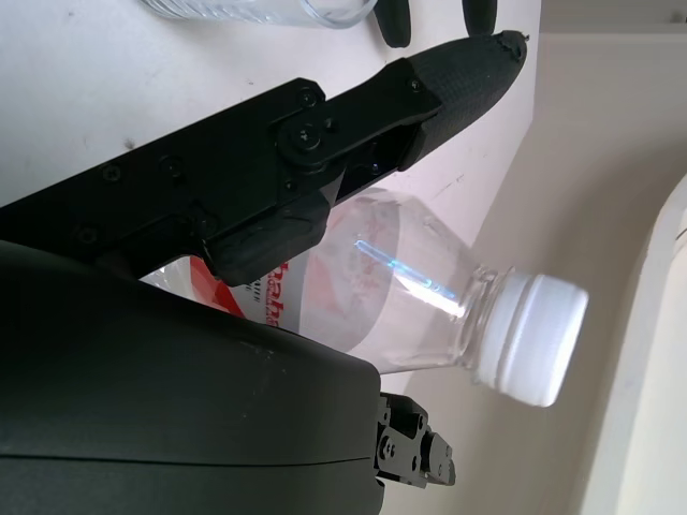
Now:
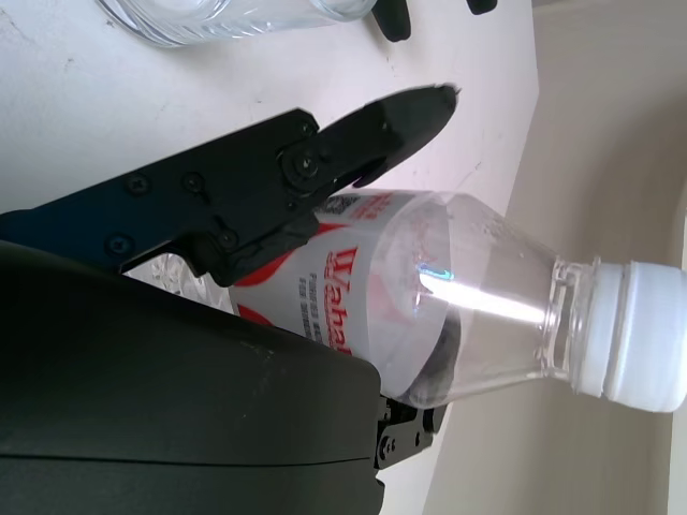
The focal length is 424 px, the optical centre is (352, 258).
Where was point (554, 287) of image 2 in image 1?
[473, 286]
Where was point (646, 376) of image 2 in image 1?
[528, 372]
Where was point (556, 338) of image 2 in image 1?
[462, 331]
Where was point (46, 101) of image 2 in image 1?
[42, 49]
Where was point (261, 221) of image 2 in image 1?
moved
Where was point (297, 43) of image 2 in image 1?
[297, 34]
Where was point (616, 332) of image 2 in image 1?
[510, 331]
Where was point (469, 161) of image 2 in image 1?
[454, 174]
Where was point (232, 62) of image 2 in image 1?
[229, 42]
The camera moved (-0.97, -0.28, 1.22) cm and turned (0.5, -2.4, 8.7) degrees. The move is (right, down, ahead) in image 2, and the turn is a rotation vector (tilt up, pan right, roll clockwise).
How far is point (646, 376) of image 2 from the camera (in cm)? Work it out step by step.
Same point in image 1: (528, 372)
Lens distortion: small
With the camera's turn undone = (528, 372) rotated by (-0.5, 2.4, -8.7) degrees = (566, 348)
Shift in x = 566 - 646 = -80 px
Pixels from centre = 566 - 352 = 214 px
Depth = (focal length * move right - pixels from centre * move ahead) / shift = (424 * (-0.97) - 214 * 1.22) / (-80) = (-411.28 - 261.08) / (-80) = -672.36 / (-80) = 8.4 cm
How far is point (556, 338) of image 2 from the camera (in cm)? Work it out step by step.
Same point in image 1: (462, 331)
Lens distortion: small
With the camera's turn undone = (462, 331) rotated by (-0.5, 2.4, -8.7) degrees = (492, 317)
Shift in x = 492 - 556 = -64 px
Pixels from centre = 492 - 352 = 140 px
Depth = (focal length * move right - pixels from centre * move ahead) / shift = (424 * (-0.97) - 140 * 1.22) / (-64) = (-411.28 - 170.8) / (-64) = -582.08 / (-64) = 9.1 cm
